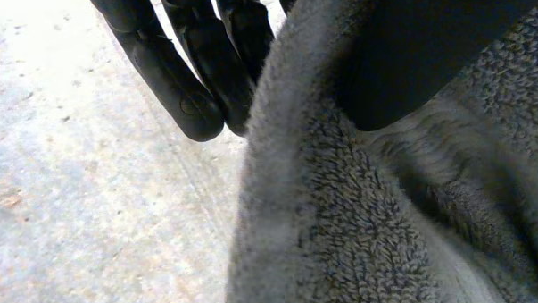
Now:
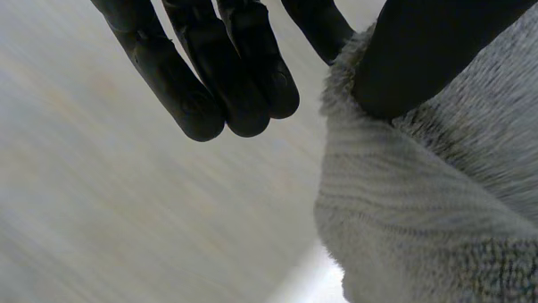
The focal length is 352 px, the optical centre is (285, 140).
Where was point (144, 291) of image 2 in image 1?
out of view
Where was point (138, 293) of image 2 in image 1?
out of view
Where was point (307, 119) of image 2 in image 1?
[195, 261]
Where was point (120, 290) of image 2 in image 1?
out of view
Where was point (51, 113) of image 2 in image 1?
out of view
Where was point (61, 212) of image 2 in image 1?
out of view
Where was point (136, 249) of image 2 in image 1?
out of view
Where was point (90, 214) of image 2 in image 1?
out of view
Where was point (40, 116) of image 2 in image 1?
out of view
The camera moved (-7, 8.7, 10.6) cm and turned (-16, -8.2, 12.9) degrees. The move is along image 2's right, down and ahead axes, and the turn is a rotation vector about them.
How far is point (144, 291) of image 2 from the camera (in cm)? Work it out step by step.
Same point in image 1: out of view, so can't triangulate
Estimated depth ≈ 47.4 cm
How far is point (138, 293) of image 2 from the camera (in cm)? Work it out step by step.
Same point in image 1: out of view, so can't triangulate
Estimated depth ≈ 47.2 cm
